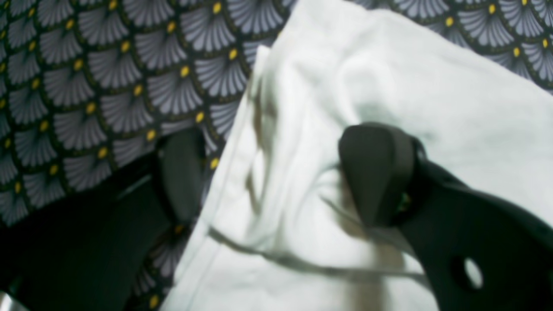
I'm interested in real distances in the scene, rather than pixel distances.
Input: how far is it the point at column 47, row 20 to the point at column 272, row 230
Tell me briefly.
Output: Straight line: 18.5 centimetres.
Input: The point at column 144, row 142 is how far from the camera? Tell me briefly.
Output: That's 13.0 centimetres.
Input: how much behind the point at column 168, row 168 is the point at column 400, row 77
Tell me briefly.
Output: 3.3 centimetres farther.
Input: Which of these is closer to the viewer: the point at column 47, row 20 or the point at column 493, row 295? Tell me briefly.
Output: The point at column 493, row 295, I think.
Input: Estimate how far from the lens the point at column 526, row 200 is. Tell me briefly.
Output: The depth is 10.0 centimetres.
